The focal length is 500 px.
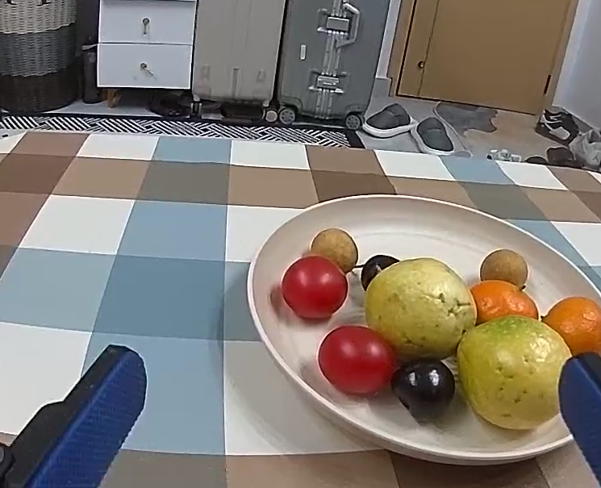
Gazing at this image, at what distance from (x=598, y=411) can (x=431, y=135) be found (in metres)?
2.12

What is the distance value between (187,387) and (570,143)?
261.2 centimetres

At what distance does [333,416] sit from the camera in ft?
0.58

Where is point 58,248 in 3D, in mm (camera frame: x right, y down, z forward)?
(-145, 4, 273)

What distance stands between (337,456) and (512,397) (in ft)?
0.24

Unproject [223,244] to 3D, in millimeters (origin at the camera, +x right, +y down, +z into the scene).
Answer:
(-48, 0, 302)

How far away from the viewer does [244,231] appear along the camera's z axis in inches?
12.47

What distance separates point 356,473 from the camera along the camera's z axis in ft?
0.59

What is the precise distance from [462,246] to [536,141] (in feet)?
8.21

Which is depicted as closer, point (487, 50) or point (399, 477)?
point (399, 477)

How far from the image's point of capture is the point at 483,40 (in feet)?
8.57

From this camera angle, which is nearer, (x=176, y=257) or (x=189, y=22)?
(x=176, y=257)

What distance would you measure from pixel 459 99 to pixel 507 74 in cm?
36.1

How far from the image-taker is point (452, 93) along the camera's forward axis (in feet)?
9.15

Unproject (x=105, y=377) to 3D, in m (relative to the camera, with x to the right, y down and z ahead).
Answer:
(-0.040, 0.027, 0.093)

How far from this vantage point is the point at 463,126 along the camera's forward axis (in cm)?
247.2

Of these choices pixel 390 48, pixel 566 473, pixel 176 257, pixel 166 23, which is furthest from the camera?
pixel 390 48

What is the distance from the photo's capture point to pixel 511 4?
2489 mm

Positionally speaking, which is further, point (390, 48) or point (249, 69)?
point (390, 48)

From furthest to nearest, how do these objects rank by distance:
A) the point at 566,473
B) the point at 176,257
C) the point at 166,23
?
the point at 166,23, the point at 176,257, the point at 566,473

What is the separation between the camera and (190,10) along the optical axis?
6.026ft

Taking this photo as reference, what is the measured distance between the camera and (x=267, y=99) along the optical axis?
2.11m

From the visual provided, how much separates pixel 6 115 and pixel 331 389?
2154 mm
